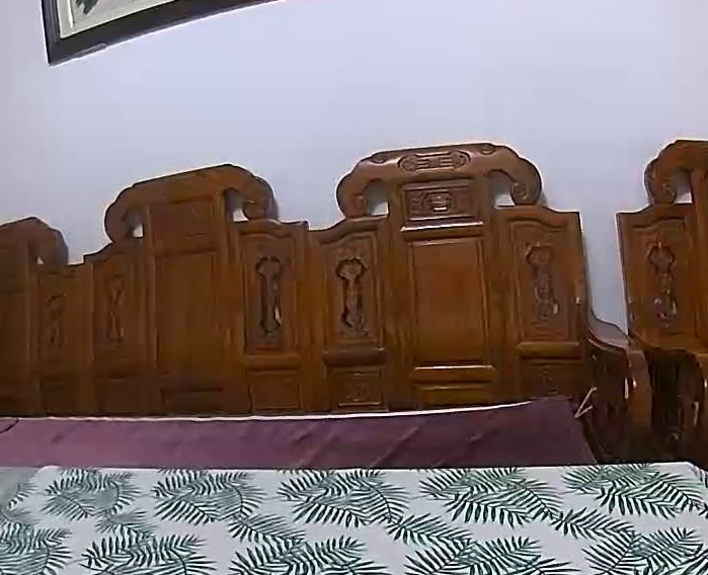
depth check: the point at (696,423) vs the point at (246,278), which is farther
Answer:
the point at (246,278)
What's the depth to the point at (159,95) in cm?
Answer:
174cm
Tell me the distance from the camera to the point at (404,130). Use cm.
Answer:
162cm
Could you check if the point at (136,167) is closer to the camera than 400cm?
Answer:
yes
